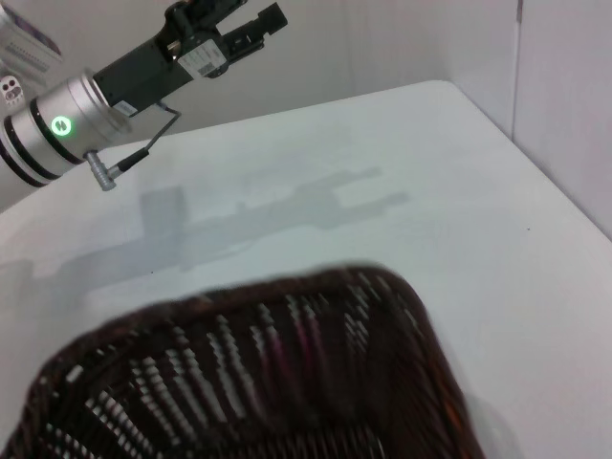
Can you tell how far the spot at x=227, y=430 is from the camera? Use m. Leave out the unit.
0.383
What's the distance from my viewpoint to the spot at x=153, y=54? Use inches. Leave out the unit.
17.9
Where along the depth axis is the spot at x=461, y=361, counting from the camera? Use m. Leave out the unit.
0.389
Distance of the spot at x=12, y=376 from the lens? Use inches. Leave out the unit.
18.2
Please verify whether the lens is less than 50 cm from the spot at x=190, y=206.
No
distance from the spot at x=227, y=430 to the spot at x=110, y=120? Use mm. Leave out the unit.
247
